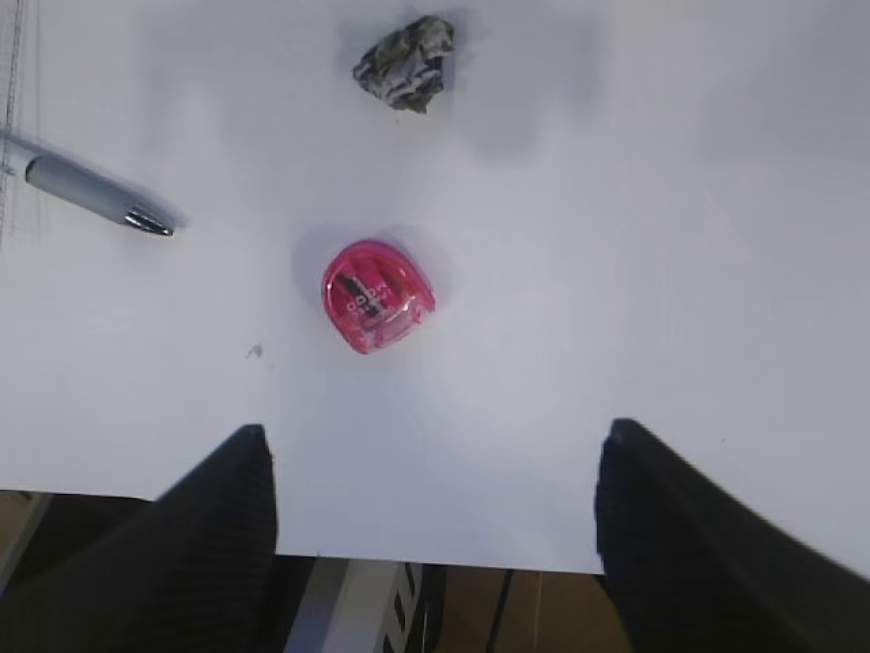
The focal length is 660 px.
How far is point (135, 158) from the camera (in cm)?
25.8
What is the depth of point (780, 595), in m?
0.068
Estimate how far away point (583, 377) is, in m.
0.272
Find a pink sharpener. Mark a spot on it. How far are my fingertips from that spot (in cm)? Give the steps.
Where the fingertips would meet: pixel (431, 440), depth ≈ 12.1 cm
Pink sharpener: pixel (378, 298), depth ≈ 25.1 cm
Ahead = object depth - fingertip depth = 25.1 - 12.1 = 13.0 cm
Right of the fingertips ≈ -2.1 cm
Down from the fingertips ≈ -2.6 cm
Straight-line distance = √(ahead² + right² + down²) = √(13.0² + (-2.1)² + (-2.6)²) = 13.4 cm
